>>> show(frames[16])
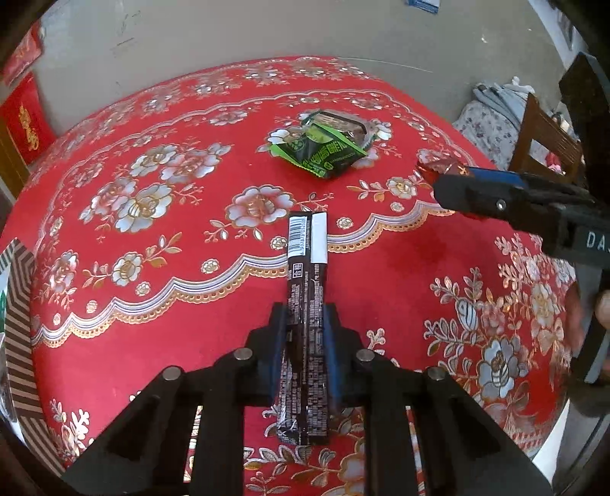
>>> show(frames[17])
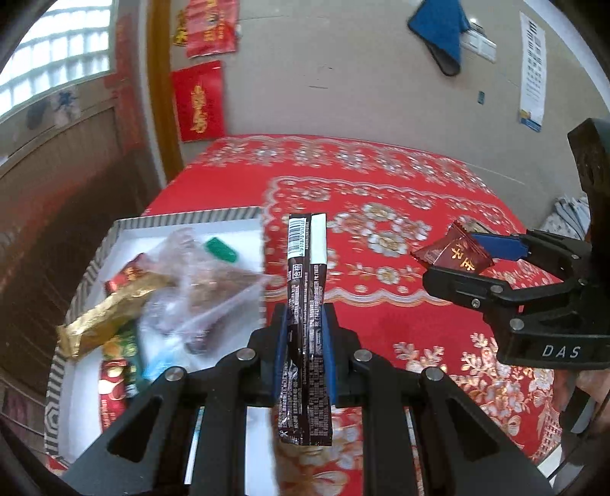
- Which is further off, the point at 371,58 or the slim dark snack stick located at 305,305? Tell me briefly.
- The point at 371,58, by depth.
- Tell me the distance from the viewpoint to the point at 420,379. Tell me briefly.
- 2.6 inches or so.
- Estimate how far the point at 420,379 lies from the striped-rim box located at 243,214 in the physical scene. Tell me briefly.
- Estimated: 10.5 inches.
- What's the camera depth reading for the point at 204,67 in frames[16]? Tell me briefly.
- The depth is 16.2 inches.
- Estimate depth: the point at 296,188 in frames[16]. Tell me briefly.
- Depth: 7.2 inches.
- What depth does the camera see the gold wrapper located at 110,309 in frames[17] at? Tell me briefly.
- 6.3 inches.
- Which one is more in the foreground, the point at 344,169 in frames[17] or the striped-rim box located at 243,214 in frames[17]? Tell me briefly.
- The striped-rim box located at 243,214 in frames[17] is the nearer one.
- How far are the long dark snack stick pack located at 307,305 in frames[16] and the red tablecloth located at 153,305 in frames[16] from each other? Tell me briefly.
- Around 3.8 inches.
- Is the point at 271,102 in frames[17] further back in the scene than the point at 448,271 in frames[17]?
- Yes.
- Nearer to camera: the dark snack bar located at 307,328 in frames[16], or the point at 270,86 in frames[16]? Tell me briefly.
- The closer one is the dark snack bar located at 307,328 in frames[16].
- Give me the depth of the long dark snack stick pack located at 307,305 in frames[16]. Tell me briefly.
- Depth: 4.8 inches.
